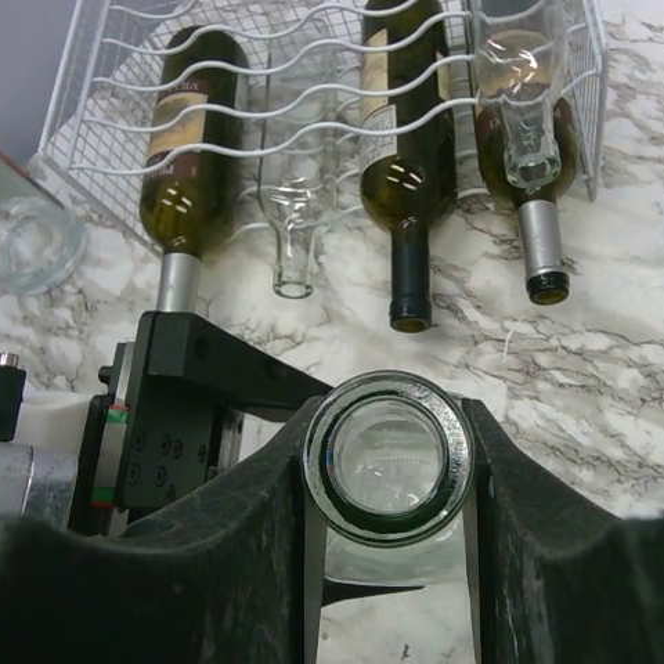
### Which way should I jog the tool to line it up with the wine bottle at (534,201), left or right?
Right

### Along the approach direction, how far must the gripper still advance to reach the wine bottle at (534,201)? Round it.
0.26 metres

